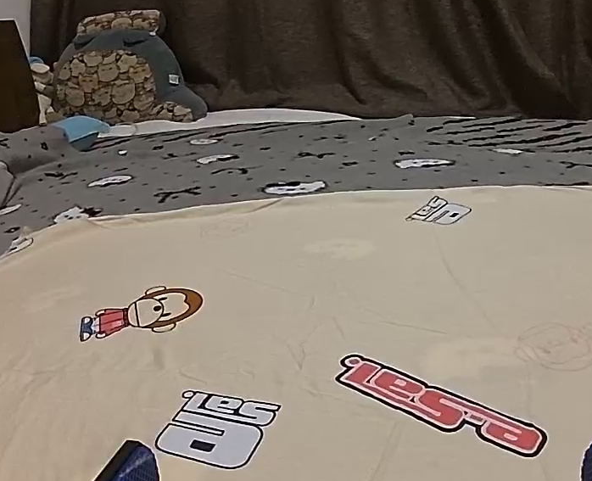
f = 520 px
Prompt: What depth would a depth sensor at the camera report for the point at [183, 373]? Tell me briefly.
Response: Looks like 14.2 inches.

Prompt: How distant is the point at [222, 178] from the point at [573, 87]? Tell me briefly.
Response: Around 53.5 inches.

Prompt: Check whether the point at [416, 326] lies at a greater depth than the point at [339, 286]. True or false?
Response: False

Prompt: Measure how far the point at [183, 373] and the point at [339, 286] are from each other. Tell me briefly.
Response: About 6.7 inches, straight-line.

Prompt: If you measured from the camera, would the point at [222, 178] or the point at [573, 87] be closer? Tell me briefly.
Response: The point at [222, 178] is nearer.

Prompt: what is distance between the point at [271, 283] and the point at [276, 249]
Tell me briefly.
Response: Roughly 3.2 inches.

